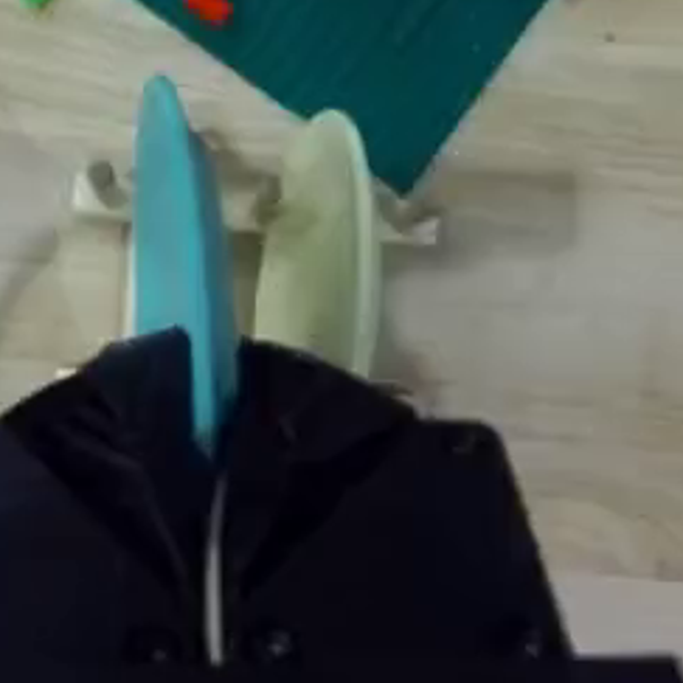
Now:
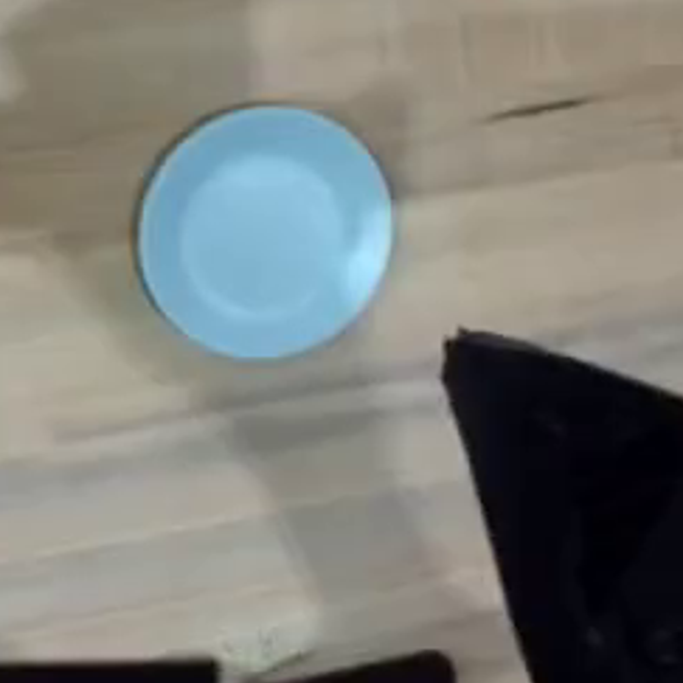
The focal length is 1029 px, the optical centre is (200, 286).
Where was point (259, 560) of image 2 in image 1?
out of view
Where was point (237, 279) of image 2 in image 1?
out of view
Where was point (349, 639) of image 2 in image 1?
out of view
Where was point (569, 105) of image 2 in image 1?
out of view
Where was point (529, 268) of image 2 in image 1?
out of view
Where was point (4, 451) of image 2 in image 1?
out of view
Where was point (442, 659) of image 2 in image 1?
out of view
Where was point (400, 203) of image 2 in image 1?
out of view
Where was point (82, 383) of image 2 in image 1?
out of view
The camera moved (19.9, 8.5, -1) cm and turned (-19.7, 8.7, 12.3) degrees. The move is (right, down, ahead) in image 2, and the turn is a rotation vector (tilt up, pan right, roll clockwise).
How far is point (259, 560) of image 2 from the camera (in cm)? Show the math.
Match in image 1: out of view, so can't triangulate
Depth ≈ 50.2 cm
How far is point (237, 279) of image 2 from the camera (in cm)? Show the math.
Match in image 1: out of view, so can't triangulate
Depth ≈ 45.7 cm
